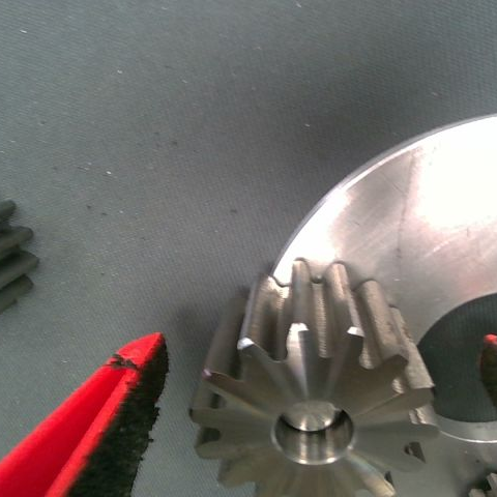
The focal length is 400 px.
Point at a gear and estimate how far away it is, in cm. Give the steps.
Location: (311, 404)
Endpoints: (203, 378), (430, 378)
Apparent span = 430 - 203 = 227 px
Physical span ≈ 4.3 cm
Depth = focal length · physical span / apparent span = 400 · 4.3 / 227 = 7.6 cm
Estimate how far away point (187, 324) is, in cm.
11.4
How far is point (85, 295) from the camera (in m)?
0.111
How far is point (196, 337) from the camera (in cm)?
11.6
